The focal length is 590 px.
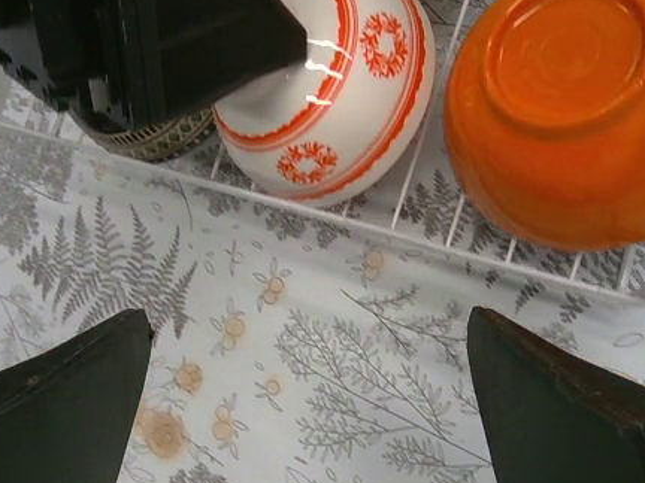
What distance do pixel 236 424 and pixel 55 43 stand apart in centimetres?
24.5

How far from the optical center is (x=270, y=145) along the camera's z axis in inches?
9.71

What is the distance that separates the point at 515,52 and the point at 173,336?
0.259 metres

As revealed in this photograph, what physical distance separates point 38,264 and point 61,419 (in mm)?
361

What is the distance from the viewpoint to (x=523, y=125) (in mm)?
199

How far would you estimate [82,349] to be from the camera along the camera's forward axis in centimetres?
11.1

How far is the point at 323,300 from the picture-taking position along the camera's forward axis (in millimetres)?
329

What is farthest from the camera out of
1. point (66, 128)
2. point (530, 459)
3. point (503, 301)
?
point (66, 128)

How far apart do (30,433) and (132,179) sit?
329 mm

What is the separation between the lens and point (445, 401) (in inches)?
11.63

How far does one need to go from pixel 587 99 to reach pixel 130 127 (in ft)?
0.473

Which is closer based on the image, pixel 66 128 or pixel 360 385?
pixel 360 385

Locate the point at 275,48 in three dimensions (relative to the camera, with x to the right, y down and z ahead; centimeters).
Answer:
(-1.7, -7.0, 21.2)

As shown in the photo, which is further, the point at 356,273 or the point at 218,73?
the point at 356,273

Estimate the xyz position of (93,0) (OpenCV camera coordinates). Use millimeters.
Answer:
(-62, -65, 157)

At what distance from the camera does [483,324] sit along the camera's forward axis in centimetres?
13.8

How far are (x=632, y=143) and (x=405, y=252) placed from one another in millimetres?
143

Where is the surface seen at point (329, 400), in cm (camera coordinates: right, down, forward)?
(0.4, 8.7, 32.0)

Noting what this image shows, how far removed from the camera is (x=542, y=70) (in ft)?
0.656

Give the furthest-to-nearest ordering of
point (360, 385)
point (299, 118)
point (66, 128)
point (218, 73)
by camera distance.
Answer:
point (66, 128) > point (360, 385) > point (299, 118) > point (218, 73)

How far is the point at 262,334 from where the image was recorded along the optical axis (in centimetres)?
34.2

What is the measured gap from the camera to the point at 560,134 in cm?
19.5

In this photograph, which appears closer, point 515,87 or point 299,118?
point 515,87
